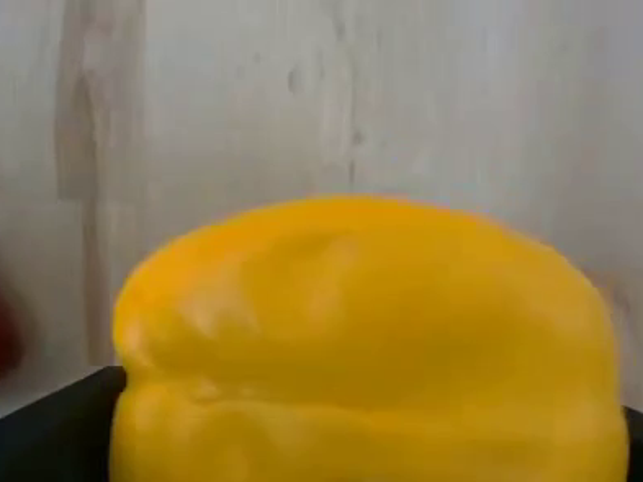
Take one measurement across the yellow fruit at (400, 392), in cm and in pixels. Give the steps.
Physical size ≈ 6.9 cm
Edges: (123, 392), (619, 392)
Size in pixels = 619 − 123 = 496 px
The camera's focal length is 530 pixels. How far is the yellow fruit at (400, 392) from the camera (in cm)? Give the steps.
Depth = focal length × physical size / size in pixels = 530 × 6.9 / 496 = 7.4 cm
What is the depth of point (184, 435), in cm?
7.2
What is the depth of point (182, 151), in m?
0.133
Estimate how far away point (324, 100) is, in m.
0.130
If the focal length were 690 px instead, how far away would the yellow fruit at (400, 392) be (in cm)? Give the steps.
Depth = focal length × physical size / size in pixels = 690 × 6.9 / 496 = 9.6 cm
